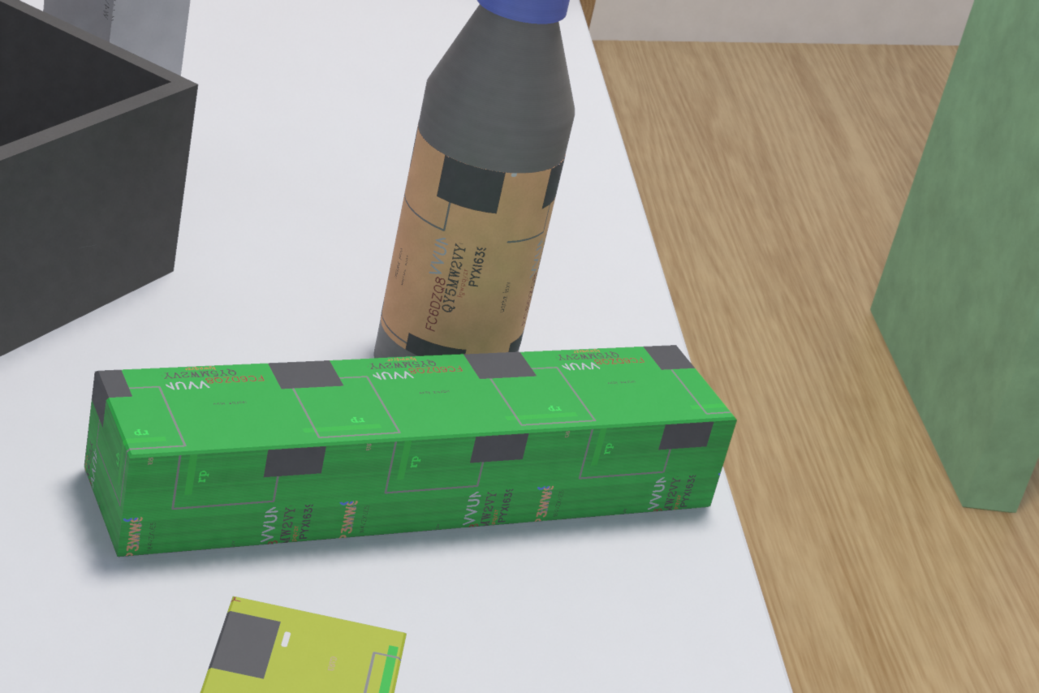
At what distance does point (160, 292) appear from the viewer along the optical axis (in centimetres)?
71.9

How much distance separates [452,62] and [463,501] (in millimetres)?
141

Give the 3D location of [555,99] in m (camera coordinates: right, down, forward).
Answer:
(0.012, -0.080, 0.649)

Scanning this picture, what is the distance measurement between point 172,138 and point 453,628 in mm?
212

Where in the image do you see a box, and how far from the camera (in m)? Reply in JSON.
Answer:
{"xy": [398, 445], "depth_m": 0.605}

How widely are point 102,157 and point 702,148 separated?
2628mm

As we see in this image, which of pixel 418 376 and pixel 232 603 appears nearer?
pixel 232 603

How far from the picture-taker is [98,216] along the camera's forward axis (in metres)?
0.68

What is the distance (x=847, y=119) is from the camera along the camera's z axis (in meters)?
3.48

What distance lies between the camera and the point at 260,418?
0.60 metres

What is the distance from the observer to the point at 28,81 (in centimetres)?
72.9

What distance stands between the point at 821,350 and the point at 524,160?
2.14 m

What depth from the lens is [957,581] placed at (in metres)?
2.34

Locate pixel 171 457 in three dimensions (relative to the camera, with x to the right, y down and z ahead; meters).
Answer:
(-0.099, 0.032, 0.575)

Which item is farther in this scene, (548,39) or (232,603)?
(548,39)

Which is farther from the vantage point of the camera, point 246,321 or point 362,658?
point 246,321

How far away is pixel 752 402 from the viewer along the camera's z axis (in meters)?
2.59

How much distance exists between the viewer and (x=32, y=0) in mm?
913
